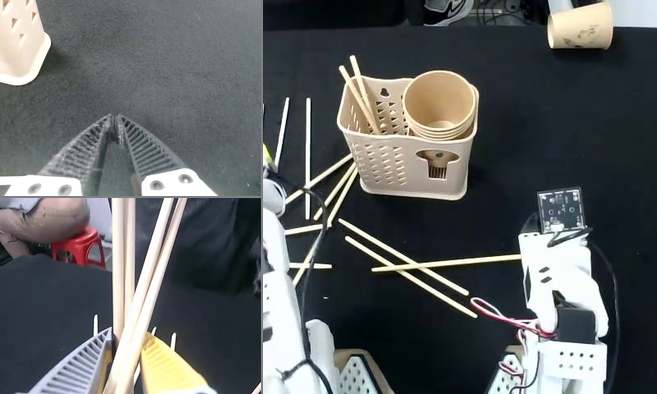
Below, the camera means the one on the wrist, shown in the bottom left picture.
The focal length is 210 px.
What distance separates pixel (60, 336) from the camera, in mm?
The camera is separated from pixel (60, 336) by 330 mm.
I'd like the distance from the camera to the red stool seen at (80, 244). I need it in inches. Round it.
The range from the camera to the red stool seen at (80, 244) is 53 in.
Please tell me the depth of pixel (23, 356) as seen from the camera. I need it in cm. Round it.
The distance between the lens and pixel (23, 356) is 30 cm.
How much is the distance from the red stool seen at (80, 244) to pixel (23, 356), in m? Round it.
The Euclidean distance from the red stool seen at (80, 244) to pixel (23, 356) measures 1.14 m.
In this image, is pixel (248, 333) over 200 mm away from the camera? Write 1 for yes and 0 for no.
1
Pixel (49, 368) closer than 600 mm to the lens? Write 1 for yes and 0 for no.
1
